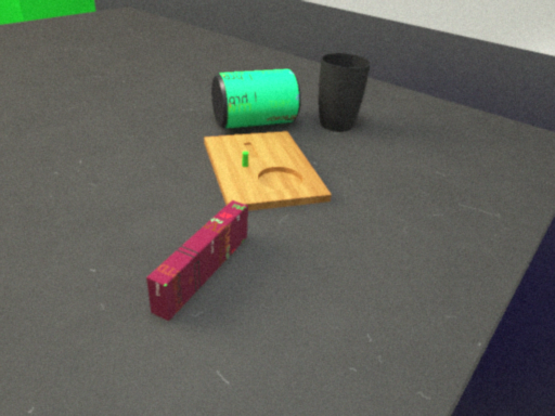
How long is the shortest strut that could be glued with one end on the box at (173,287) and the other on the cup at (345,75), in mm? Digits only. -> 269
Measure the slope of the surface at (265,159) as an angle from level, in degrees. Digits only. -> 0
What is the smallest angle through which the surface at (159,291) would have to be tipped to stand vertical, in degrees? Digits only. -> 0
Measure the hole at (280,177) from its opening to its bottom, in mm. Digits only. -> 7
